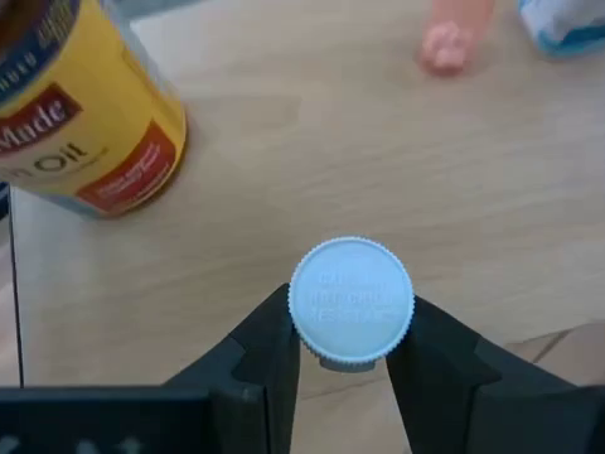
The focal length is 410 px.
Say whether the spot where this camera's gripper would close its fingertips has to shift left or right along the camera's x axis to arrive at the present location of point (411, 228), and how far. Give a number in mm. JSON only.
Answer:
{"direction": "right", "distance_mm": 32}

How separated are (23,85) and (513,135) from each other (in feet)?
0.569

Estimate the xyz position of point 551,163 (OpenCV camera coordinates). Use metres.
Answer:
(0.102, -0.026, 0.165)

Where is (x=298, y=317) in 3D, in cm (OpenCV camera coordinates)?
(-0.1, 1.7, 7.5)

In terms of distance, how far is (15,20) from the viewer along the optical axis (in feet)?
0.319

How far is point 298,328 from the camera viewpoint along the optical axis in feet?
0.245

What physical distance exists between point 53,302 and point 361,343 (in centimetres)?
14.5

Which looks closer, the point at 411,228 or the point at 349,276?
the point at 349,276

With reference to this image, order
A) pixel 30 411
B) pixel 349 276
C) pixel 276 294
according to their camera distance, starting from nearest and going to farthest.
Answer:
pixel 30 411
pixel 349 276
pixel 276 294

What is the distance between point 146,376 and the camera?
154 mm

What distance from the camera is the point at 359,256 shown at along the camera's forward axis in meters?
0.079

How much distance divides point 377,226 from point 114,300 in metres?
0.109

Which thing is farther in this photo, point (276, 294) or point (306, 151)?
point (306, 151)

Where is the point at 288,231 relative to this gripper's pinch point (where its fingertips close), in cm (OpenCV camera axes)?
(-1.7, -1.8, 5.4)

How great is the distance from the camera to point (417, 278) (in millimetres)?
154

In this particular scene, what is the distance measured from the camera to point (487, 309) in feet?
0.487

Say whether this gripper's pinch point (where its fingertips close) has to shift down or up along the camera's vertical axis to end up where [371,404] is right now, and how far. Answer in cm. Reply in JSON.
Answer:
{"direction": "down", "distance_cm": 10.3}

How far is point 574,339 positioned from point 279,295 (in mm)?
274

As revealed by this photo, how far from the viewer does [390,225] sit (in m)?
0.160

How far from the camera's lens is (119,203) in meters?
0.165

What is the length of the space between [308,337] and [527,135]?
147 millimetres

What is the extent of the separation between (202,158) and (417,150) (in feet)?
0.298

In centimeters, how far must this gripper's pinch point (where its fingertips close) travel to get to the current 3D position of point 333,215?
5.9

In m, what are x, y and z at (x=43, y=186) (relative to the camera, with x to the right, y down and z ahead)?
(-0.089, -0.014, 0.140)

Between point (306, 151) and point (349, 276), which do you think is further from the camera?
point (306, 151)

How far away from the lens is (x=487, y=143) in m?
0.169

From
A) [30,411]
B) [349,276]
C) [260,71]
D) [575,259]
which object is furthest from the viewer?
[260,71]
